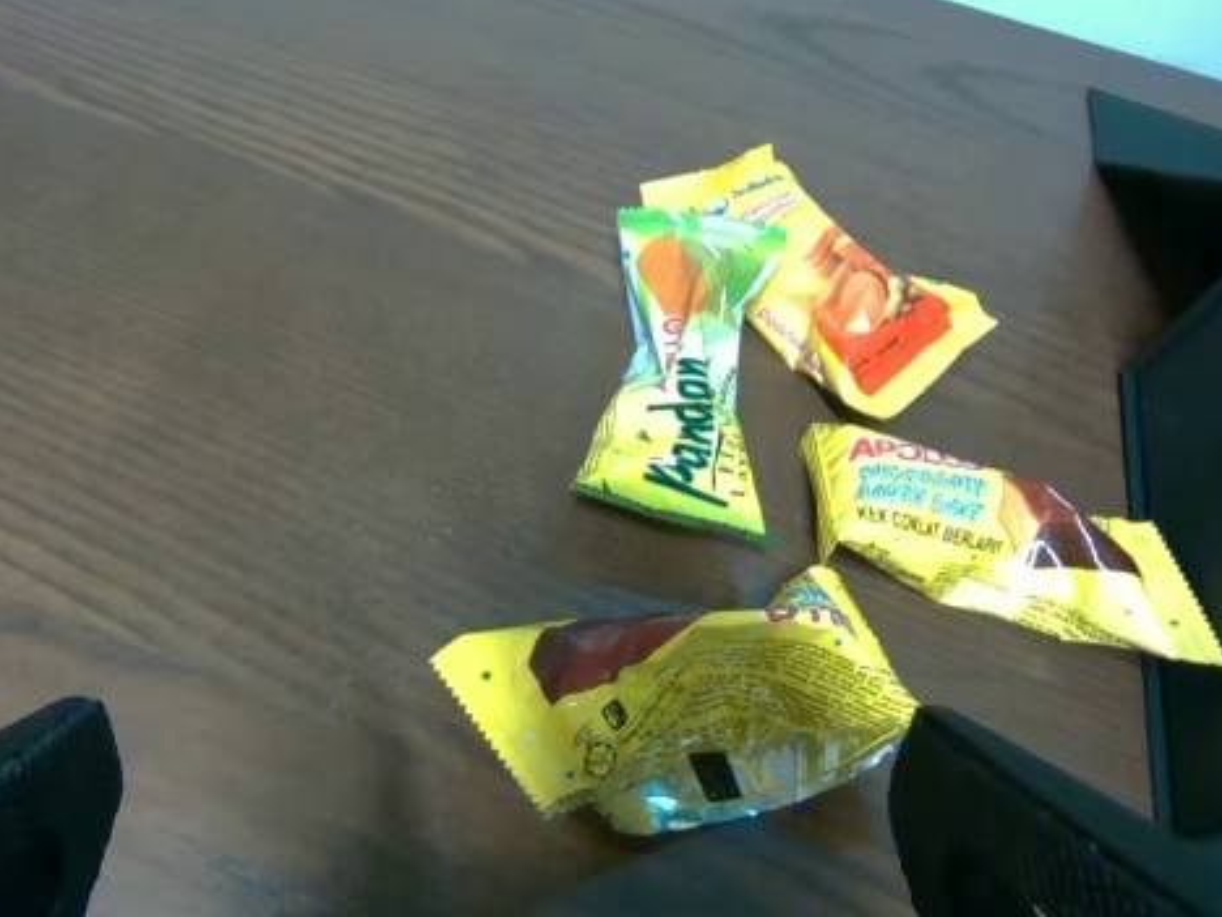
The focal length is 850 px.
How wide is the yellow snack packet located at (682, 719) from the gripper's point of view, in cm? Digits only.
4.6
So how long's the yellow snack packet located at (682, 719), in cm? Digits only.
9.1
